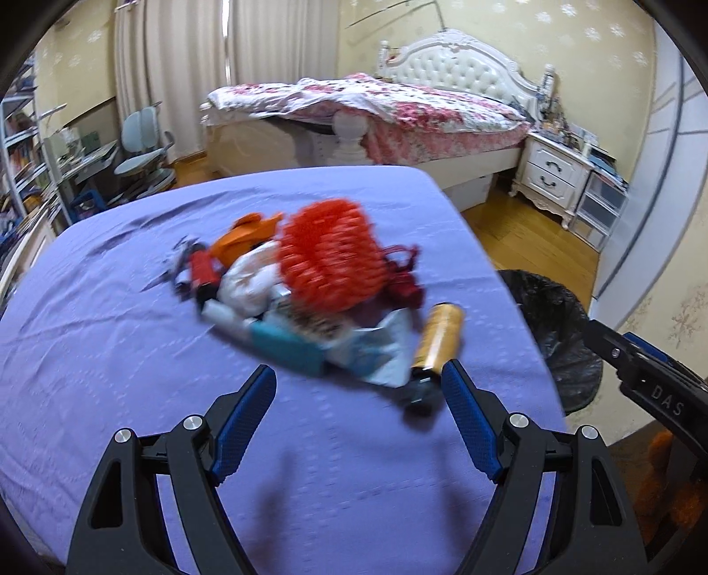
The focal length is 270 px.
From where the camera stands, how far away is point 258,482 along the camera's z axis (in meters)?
0.110

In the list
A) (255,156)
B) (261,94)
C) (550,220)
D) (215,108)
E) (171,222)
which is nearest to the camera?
(171,222)

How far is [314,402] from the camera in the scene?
0.471ft

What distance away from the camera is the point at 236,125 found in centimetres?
115.4

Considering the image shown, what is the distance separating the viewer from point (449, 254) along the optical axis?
0.231 m

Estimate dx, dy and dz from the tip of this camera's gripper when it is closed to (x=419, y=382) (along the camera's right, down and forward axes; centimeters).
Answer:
(3.3, 0.9, 0.3)

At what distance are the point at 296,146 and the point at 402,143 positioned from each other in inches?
14.24

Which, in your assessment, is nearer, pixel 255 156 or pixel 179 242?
pixel 179 242

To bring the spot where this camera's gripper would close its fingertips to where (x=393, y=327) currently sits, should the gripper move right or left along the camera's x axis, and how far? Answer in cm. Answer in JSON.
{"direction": "right", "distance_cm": 2.1}

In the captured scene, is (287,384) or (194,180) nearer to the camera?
(287,384)

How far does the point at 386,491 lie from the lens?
0.359 ft

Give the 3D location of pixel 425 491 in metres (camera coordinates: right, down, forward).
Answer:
(0.035, 0.098, 0.108)

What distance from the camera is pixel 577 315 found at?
1.192 feet

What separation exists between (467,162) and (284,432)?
1357 millimetres

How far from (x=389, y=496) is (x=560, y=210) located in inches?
82.54

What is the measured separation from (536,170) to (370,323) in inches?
79.11

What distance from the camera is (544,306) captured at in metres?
0.401

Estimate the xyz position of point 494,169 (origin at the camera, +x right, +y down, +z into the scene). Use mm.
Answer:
(851, -787, 1378)

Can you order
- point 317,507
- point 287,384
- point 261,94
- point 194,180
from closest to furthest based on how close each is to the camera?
1. point 317,507
2. point 287,384
3. point 261,94
4. point 194,180

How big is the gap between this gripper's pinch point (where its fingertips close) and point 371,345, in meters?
0.019

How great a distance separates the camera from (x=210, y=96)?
4.214 ft

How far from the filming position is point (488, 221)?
1425 mm

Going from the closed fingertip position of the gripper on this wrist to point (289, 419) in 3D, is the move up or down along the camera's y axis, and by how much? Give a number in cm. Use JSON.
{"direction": "down", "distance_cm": 3.2}

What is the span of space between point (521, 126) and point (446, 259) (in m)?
1.784

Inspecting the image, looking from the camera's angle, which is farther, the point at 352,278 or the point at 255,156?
the point at 255,156

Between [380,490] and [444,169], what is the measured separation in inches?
46.74

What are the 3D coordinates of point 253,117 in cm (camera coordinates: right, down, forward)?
(-42.0, -74.1, 87.8)
